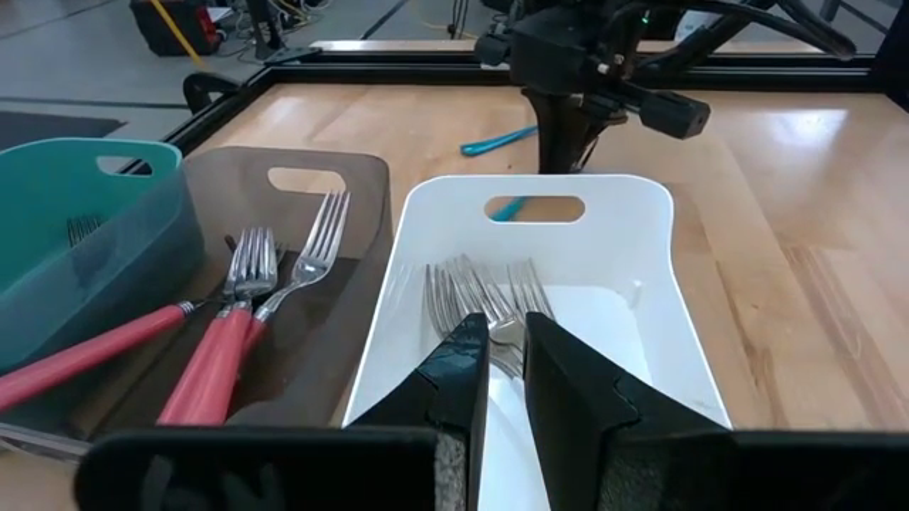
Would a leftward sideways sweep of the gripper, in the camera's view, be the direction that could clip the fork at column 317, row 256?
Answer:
Yes
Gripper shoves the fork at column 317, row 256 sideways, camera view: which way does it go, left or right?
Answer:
Left
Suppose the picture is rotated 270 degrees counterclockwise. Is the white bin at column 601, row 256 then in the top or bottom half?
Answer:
Bottom
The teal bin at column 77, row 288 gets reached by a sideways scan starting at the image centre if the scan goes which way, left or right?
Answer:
Left
